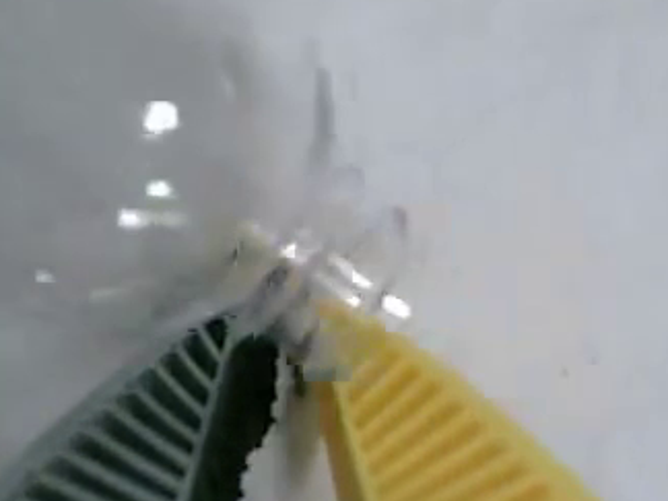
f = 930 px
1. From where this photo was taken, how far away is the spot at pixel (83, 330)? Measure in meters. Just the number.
0.144
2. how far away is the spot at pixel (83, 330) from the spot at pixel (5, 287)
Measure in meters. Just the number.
0.013
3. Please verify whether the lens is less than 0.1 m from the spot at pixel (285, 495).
no
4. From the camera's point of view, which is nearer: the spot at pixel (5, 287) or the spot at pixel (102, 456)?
spot at pixel (102, 456)
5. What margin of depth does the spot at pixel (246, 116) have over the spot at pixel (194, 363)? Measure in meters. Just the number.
0.023
